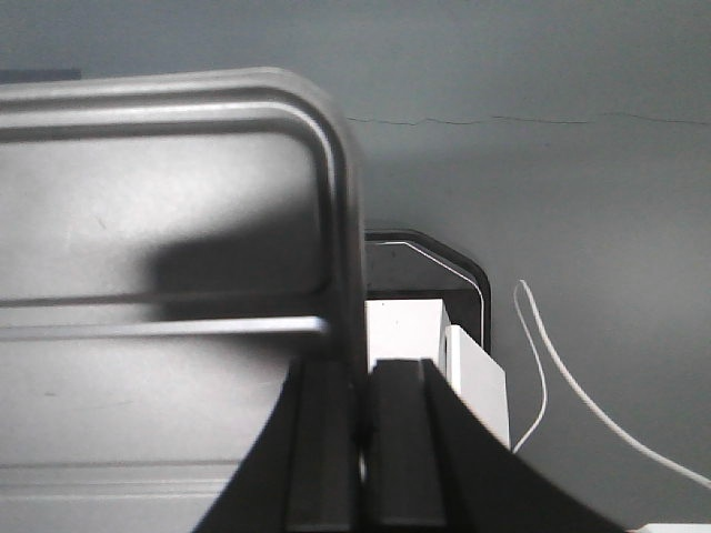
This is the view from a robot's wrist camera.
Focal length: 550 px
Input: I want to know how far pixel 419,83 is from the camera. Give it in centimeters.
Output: 95.6 cm
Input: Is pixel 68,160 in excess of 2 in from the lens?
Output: Yes
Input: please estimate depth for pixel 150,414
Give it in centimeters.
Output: 14.3 cm
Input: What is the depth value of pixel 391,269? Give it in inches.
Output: 41.2 in
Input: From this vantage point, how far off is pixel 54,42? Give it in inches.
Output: 51.7 in
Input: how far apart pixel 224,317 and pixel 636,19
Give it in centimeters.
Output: 102.1 cm
